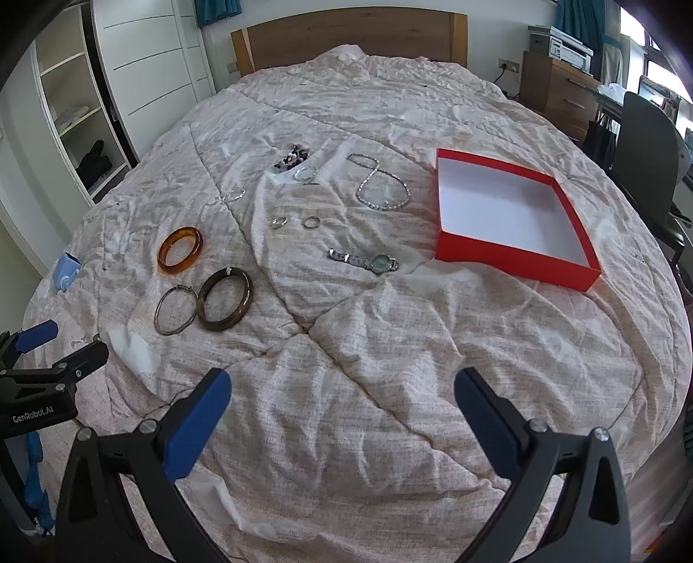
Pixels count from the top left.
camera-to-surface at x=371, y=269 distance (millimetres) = 262
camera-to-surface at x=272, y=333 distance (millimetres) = 238
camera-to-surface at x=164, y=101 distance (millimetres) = 962
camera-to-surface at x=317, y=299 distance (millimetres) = 248
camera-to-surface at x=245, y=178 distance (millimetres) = 405
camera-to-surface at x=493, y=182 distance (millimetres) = 342
